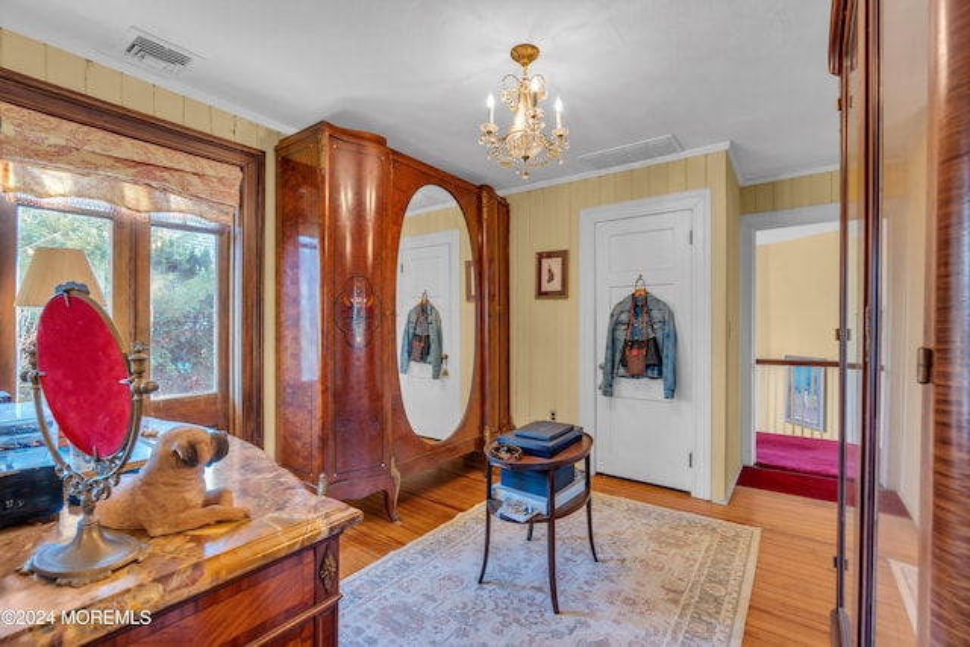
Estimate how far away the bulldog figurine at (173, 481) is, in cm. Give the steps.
Edges: (96, 511), (249, 511)
Physical size ≈ 27.0 cm
Apparent size = 249 - 96 = 153 px
Focal length ≈ 450 px
Depth = focal length · physical size / apparent size = 450 · 27.0 / 153 = 79.4 cm
